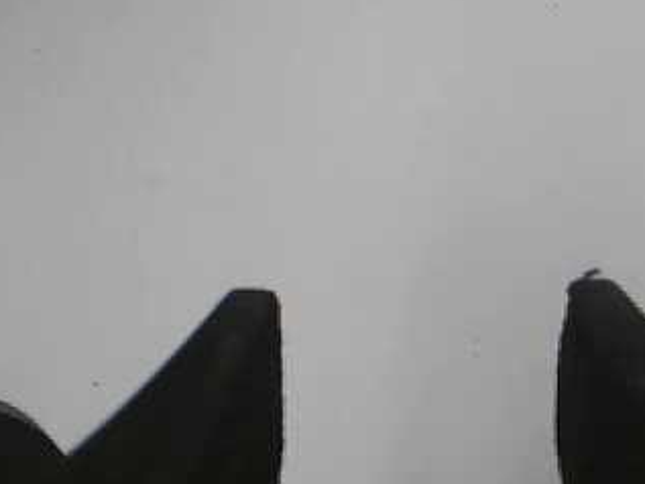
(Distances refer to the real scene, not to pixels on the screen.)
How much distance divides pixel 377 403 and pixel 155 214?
0.352 feet

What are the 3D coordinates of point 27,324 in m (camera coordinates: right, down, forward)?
(-0.098, 0.027, 0.356)

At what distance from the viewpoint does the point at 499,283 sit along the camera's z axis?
35.3 cm

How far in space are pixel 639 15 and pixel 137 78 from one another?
0.681 feet

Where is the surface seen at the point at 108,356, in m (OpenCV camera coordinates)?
(-0.070, 0.038, 0.349)

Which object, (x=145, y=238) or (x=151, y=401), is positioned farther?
(x=145, y=238)

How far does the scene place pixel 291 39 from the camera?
0.406 m

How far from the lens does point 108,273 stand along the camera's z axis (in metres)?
0.363

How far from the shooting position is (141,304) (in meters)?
0.357

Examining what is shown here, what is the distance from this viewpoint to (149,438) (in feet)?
0.287

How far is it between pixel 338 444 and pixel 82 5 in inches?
8.32

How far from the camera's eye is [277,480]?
0.120 metres

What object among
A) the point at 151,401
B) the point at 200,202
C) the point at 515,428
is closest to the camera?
the point at 151,401

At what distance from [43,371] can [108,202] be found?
6.5 centimetres

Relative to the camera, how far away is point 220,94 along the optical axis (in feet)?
1.297

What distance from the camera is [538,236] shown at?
361 millimetres

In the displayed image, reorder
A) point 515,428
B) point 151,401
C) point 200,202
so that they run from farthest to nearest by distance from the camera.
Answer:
point 200,202 > point 515,428 > point 151,401

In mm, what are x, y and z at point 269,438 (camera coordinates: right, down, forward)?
(-6, 21, 112)

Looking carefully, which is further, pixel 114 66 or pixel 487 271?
pixel 114 66

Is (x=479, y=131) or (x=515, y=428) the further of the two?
(x=479, y=131)

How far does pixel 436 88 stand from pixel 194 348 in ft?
0.996

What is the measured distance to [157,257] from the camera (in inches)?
14.36
